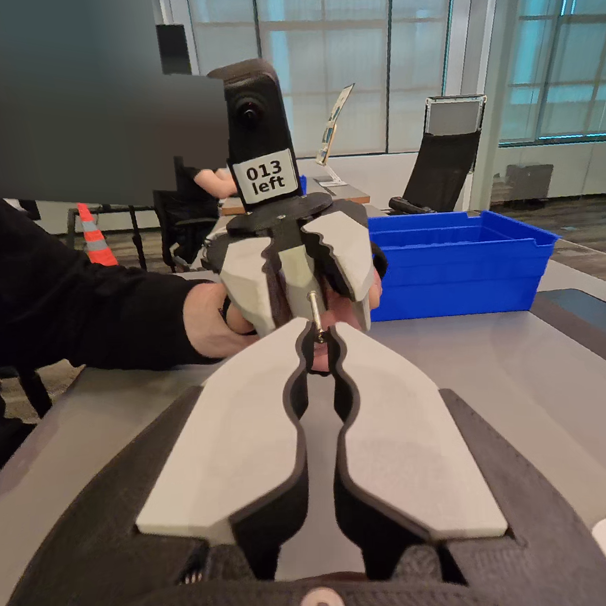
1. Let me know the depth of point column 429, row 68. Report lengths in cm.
493.2 centimetres.
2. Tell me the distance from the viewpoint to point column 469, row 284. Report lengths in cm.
48.8 centimetres.
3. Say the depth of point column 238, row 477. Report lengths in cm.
7.0 centimetres.
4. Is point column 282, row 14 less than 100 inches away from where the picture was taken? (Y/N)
N.
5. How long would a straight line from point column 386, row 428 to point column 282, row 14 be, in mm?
5576 millimetres.
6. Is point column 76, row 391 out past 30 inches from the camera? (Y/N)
N.
